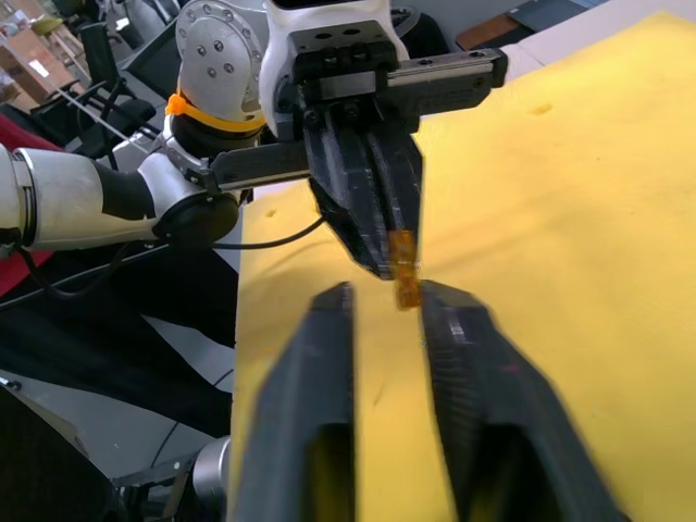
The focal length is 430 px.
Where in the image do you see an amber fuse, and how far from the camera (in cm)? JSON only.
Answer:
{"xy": [406, 270], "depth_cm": 10.1}

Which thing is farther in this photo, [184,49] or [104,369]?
[104,369]

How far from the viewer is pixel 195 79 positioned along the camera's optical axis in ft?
0.801

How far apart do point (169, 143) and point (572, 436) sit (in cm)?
30.5

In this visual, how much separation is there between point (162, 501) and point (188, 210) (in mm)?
280

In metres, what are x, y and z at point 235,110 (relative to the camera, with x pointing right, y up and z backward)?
(-0.070, 0.090, -0.253)

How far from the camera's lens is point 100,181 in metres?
0.293

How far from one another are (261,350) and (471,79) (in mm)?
285

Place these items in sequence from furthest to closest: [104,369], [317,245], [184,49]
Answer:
1. [104,369]
2. [317,245]
3. [184,49]

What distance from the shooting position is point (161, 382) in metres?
0.955

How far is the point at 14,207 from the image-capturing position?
0.256m

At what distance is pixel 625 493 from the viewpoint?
0.211 metres

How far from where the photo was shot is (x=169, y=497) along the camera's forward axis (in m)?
0.393

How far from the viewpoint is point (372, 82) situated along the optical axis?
0.142 metres

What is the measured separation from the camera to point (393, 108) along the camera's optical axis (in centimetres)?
15.1

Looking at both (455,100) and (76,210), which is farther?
(76,210)

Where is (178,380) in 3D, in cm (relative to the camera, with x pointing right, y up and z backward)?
(-40.8, -28.4, -99.2)

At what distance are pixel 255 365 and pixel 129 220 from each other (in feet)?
0.503
